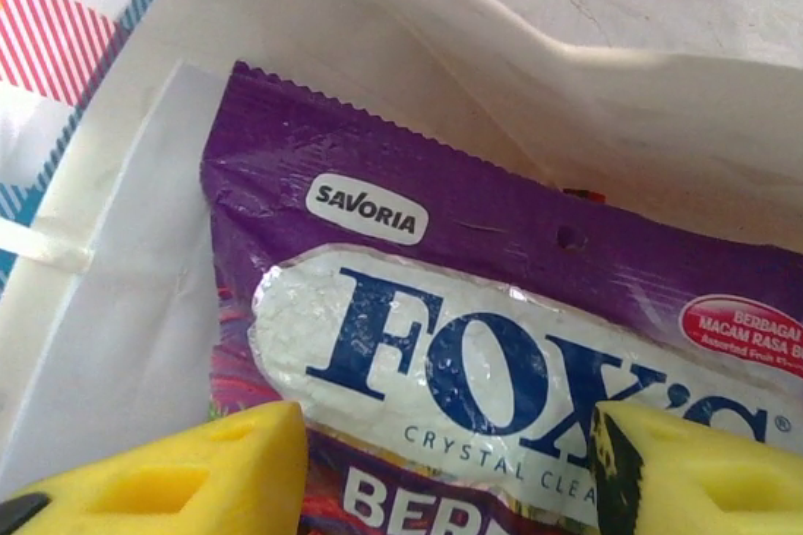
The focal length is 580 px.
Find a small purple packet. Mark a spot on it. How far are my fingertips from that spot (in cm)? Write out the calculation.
Where the fingertips would meet: pixel (446, 432), depth ~ 9.3 cm
Small purple packet: pixel (449, 307), depth ~ 10.2 cm
Ahead = object depth - fingertip depth = 10.2 - 9.3 = 0.9 cm
Right of the fingertips ~ 0.1 cm
Down from the fingertips ~ -1.9 cm
Distance = sqrt(ahead**2 + right**2 + down**2) = sqrt(0.9**2 + 0.1**2 + (-1.9)**2) = 2.1 cm
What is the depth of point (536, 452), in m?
0.094
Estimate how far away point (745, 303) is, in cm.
10.1
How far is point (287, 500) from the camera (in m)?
0.084
